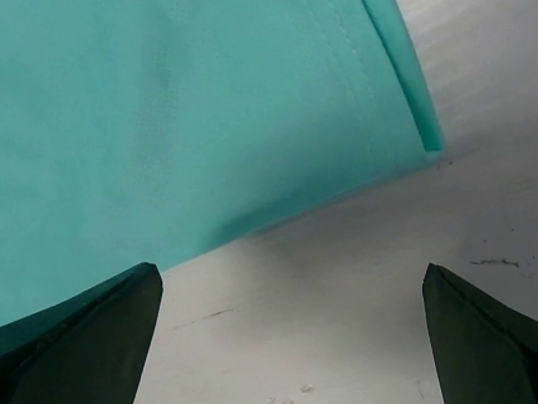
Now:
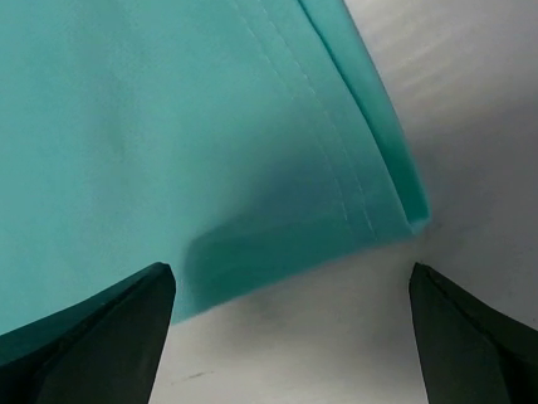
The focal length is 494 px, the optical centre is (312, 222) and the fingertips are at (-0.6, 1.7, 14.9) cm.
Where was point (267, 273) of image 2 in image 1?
[291, 210]
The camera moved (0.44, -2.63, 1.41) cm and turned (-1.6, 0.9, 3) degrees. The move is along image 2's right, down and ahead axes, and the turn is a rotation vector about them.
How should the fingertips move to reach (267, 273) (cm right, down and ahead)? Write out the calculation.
Match in image 1: (291, 210)
Lens distortion: small
Without the rotation = (291, 210) rotated by (1.6, -0.9, -3) degrees = (282, 197)
Shift in y = 197 - 273 = -76 px
Pixels from centre = 197 - 222 = -25 px
Depth = (focal length * move down - pixels from centre * move ahead) / shift = (494 * (-2.63) - (-25) * 1.41) / (-76) = (-1299.22 - (-35.25)) / (-76) = -1263.97 / (-76) = 16.6 cm
Right of the camera = (x - centre x) * depth / focal length = (267 - 312) * 16.6 / 494 = -1.5 cm
Down from the camera = (y - centre y) * depth / focal length = (273 - 222) * 16.6 / 494 = 1.7 cm
From the fingertips = (right, down, depth) - fingertips = (-1.5, 1.7, 16.6) - (-0.6, 1.7, 14.9) = (-0.9, 0.0, 1.7) cm
Would the fingertips close on that exact spot? maybe
